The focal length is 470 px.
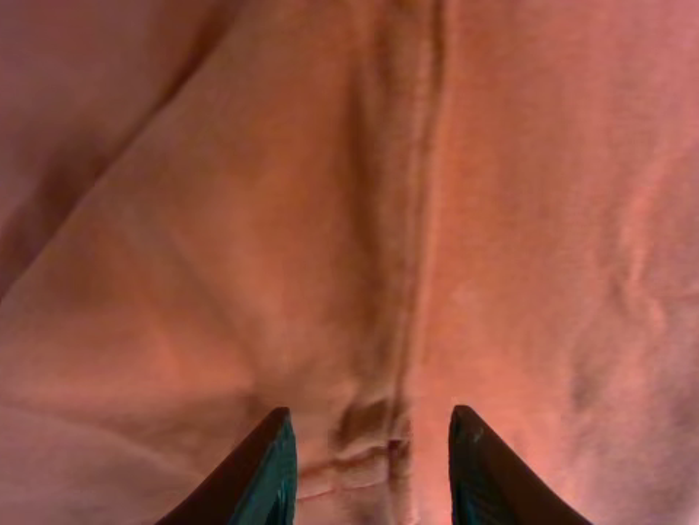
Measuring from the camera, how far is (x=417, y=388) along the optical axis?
10.8cm

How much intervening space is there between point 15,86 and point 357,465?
10.6 cm

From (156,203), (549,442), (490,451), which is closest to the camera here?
(490,451)

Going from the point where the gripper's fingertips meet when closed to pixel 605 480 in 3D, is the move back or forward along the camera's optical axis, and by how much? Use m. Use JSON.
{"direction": "forward", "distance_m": 0.024}

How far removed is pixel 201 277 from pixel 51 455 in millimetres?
65

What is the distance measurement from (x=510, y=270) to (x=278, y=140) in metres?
0.05

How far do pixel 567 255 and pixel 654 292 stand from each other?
0.85 inches

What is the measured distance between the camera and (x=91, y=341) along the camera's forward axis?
0.11 metres

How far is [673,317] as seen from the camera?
0.10 meters

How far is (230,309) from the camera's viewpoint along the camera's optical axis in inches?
4.01

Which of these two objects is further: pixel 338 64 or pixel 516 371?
pixel 516 371

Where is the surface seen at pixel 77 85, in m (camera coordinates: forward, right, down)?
(0.090, -0.050, -0.033)

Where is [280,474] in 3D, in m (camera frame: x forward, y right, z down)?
(0.081, -0.012, 0.036)

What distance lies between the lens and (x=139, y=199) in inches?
3.70

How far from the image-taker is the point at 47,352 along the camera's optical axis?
10.7 cm

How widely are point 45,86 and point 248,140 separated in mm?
39

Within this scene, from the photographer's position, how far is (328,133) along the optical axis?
0.291ft

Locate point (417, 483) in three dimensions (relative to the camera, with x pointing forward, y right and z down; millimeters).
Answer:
(119, 17, 56)

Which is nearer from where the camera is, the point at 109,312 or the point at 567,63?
the point at 567,63

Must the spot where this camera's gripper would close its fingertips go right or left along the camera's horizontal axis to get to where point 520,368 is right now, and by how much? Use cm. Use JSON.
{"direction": "right", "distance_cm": 3.6}

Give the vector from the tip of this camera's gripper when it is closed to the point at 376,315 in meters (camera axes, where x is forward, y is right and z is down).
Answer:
(0.005, 0.002, -0.023)

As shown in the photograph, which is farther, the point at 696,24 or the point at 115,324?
the point at 115,324

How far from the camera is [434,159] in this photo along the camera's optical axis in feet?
0.29

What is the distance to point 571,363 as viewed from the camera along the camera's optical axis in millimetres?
106

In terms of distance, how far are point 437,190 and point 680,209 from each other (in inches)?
1.94

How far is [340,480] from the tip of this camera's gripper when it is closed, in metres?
0.03

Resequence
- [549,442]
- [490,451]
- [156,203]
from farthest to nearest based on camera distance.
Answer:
[549,442] > [156,203] > [490,451]
